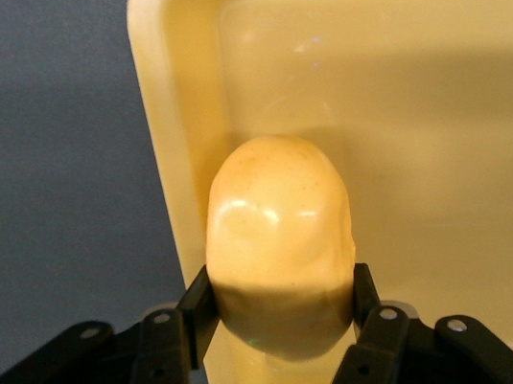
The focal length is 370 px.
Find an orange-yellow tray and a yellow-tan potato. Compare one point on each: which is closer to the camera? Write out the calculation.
Orange-yellow tray: at (459, 115), depth ≈ 17.1 cm
Yellow-tan potato: at (279, 222), depth ≈ 12.8 cm
Compare the depths: 12.8 < 17.1
Closer to the camera: yellow-tan potato
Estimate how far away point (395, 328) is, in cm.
10.7
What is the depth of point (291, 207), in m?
0.13
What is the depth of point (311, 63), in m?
0.16
